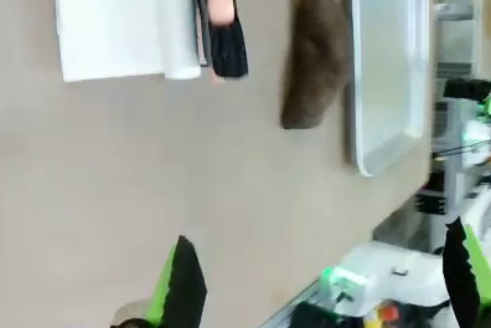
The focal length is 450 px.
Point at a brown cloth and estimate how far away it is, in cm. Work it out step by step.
Position in the image: (321, 29)
Endpoints: (292, 57), (349, 64)
Size in pixels = sqrt((349 - 292)^2 + (64 - 57)^2) = 57 px
Real size ≈ 7.5 cm
Depth = focal length * real size / size in pixels = 450 * 7.5 / 57 = 59.2 cm
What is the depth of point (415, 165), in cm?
99.3
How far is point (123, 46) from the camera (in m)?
0.306
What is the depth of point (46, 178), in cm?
30.5
